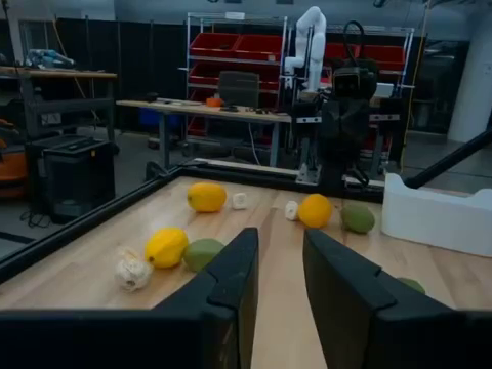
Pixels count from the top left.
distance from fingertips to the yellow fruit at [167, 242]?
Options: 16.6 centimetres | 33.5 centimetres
33.5 centimetres
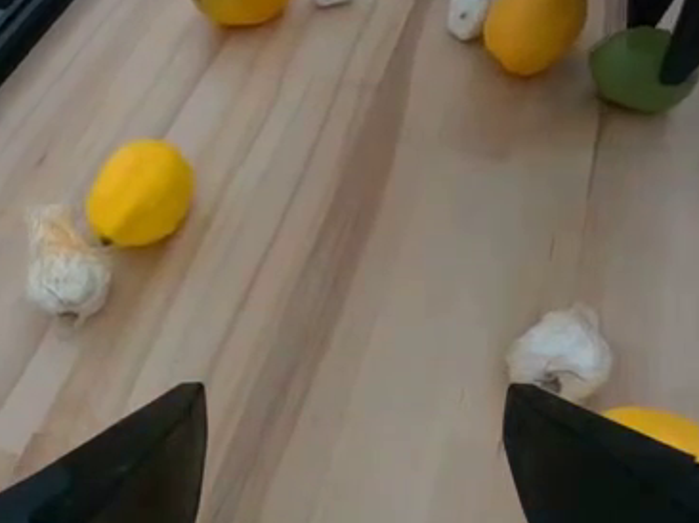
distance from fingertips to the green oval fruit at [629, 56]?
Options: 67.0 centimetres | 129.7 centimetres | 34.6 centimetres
34.6 centimetres
